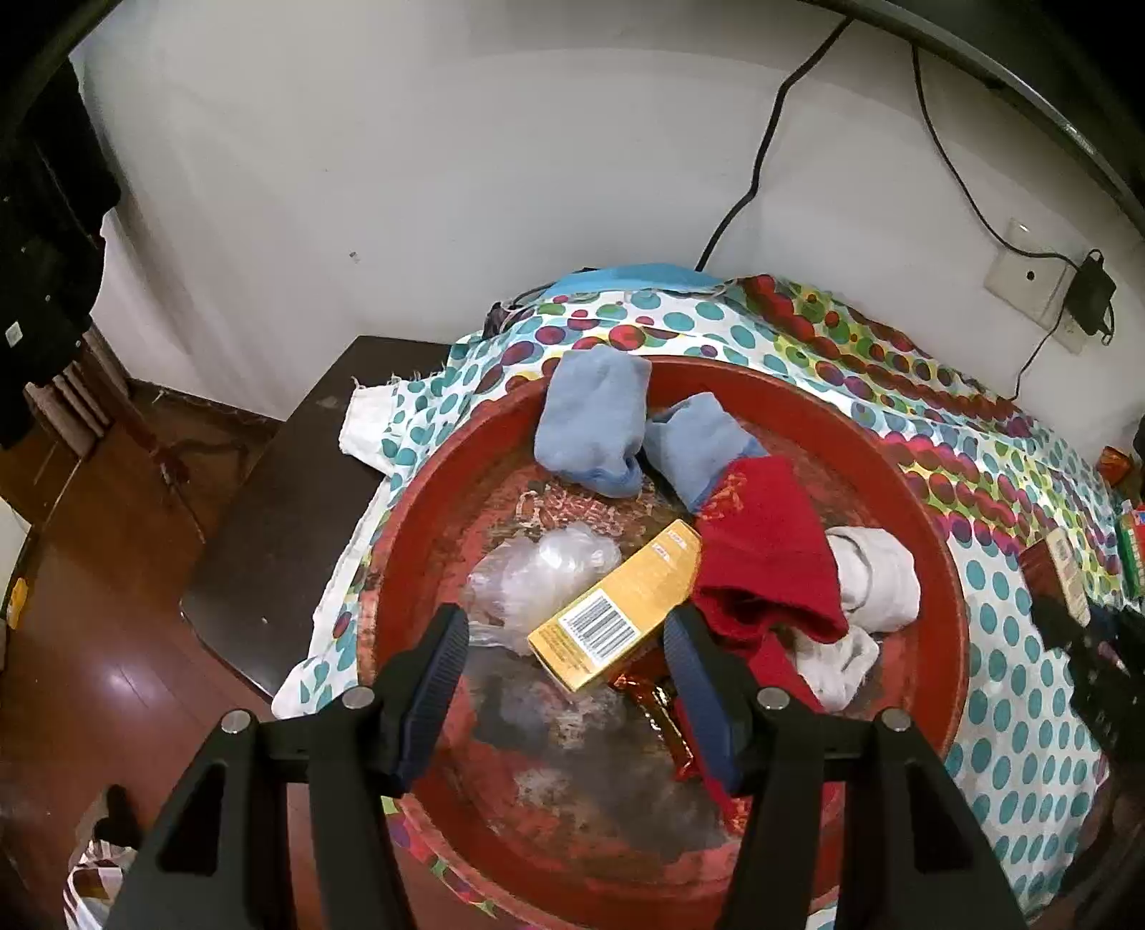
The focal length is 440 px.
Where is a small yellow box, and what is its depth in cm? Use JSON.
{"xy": [590, 637], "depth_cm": 16.5}
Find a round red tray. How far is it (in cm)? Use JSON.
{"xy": [558, 808], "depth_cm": 16.7}
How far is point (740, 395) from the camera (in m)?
0.275
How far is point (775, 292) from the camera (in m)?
0.327
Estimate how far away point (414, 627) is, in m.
0.213
